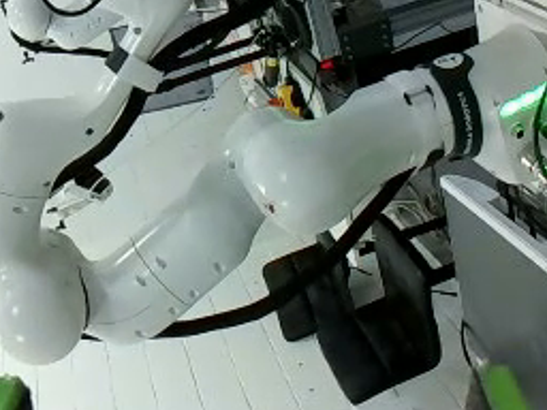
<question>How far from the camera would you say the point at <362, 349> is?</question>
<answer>Roughly 241 centimeters.</answer>
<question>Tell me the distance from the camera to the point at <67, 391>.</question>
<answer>Roughly 317 centimeters.</answer>
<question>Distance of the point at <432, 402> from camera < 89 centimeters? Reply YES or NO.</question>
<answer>NO.</answer>
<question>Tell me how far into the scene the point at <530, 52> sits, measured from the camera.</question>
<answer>Roughly 88 centimeters.</answer>
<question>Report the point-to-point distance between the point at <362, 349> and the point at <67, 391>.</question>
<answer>Roughly 143 centimeters.</answer>
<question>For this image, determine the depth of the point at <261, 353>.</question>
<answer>Roughly 315 centimeters.</answer>
